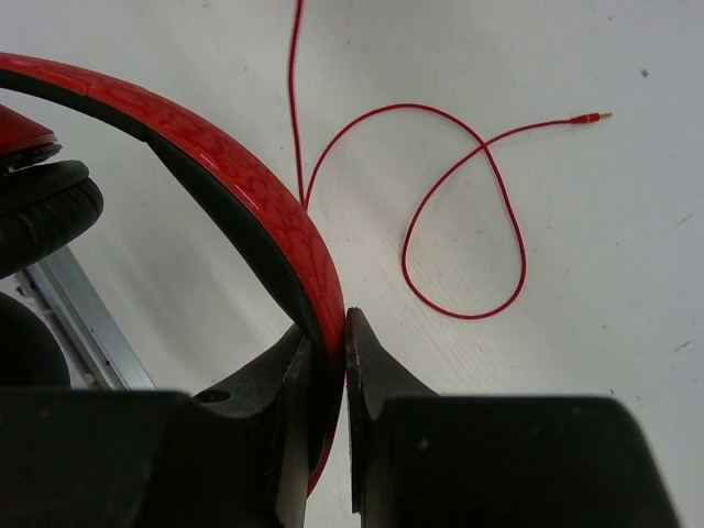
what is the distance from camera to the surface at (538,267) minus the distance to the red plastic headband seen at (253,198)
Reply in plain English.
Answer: The distance from the camera to the surface at (538,267) exceeds that to the red plastic headband seen at (253,198) by 0.244 m.
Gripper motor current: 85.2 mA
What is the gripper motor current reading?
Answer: The gripper motor current is 85.2 mA.
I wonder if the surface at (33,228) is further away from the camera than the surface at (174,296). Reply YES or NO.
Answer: NO
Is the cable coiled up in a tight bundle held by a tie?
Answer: No, it lies loose.
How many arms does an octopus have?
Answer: An octopus has eight arms.
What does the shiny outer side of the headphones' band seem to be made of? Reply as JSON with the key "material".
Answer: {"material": "plastic"}
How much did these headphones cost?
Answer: I can't tell the price of the headphones from a photo.
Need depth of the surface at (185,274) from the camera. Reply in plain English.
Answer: Measured from the camera, the surface at (185,274) is 0.346 m away.
